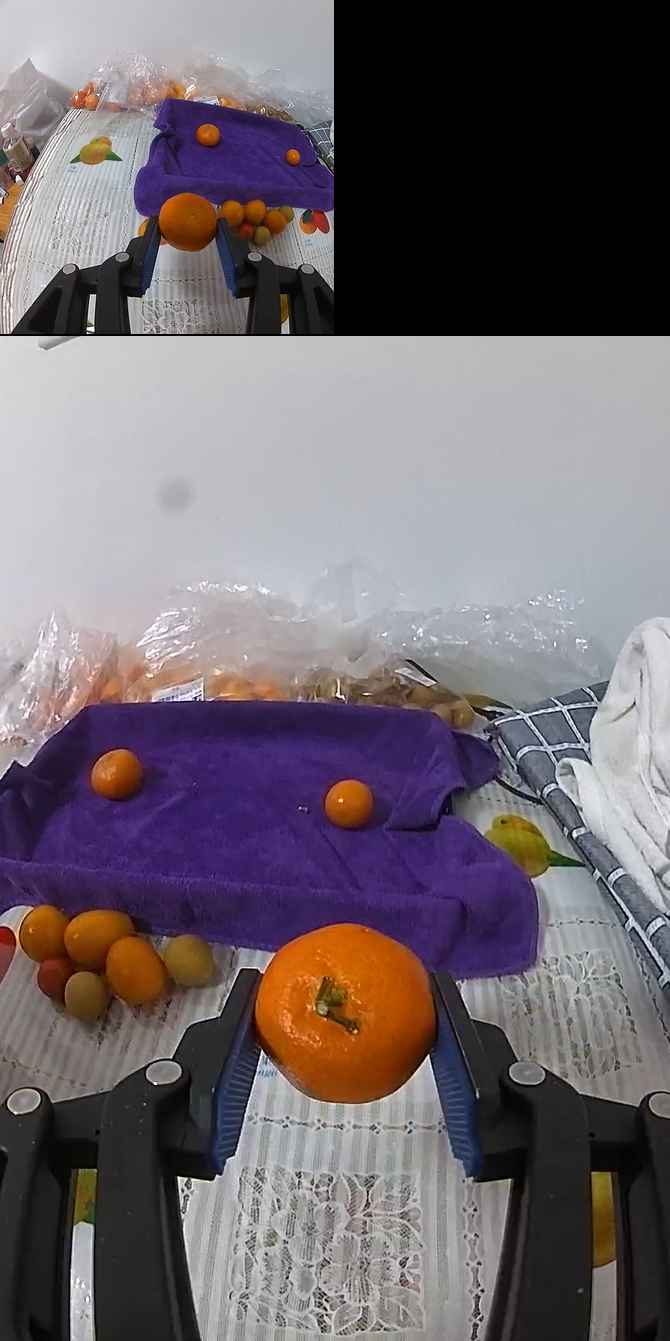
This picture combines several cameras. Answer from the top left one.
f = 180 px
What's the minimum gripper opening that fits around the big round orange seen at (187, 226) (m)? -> 0.037 meters.
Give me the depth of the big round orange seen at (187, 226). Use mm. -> 107 millimeters.
